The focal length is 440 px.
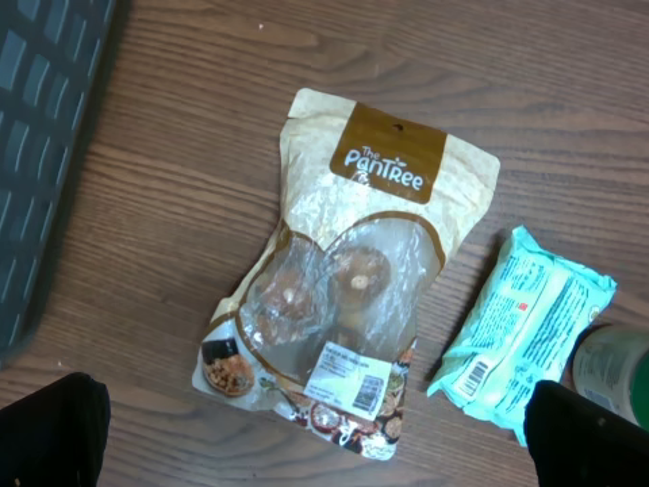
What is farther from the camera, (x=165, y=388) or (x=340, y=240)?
(x=165, y=388)

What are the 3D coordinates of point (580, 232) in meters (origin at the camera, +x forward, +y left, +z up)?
(0.319, -0.184, 0.008)

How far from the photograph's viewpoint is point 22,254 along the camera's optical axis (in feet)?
0.817

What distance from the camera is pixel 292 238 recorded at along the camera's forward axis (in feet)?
0.935

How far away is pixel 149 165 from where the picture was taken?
1.042 ft

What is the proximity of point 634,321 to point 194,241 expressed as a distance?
0.321m

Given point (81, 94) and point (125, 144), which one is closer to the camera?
point (81, 94)

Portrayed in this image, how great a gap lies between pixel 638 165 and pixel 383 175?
0.193 m

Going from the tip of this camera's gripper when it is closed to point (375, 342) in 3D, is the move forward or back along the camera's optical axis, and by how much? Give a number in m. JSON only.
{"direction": "forward", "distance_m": 0.185}

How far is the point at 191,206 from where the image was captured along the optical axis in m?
0.316

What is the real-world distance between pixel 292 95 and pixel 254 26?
0.198 feet

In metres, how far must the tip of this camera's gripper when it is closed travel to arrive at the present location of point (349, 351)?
0.188

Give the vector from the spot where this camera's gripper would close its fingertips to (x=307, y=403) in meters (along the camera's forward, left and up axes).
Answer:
(0.187, 0.008, -0.069)

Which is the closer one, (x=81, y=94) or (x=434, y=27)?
(x=81, y=94)

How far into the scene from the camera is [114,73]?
0.321 m

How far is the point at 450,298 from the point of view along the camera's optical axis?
316mm

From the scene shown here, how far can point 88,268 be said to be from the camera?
1.028ft

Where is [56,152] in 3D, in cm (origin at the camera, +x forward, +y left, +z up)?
(25.7, 16.1, 5.5)

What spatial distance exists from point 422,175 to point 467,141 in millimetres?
57

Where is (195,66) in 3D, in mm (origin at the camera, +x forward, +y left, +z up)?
(323, 96, 131)

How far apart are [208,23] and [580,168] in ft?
0.963

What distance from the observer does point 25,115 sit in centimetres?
21.8

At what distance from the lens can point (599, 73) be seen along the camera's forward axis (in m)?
0.326

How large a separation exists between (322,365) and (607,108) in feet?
0.908

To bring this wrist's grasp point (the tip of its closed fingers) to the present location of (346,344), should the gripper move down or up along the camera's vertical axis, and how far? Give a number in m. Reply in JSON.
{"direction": "down", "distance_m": 0.030}
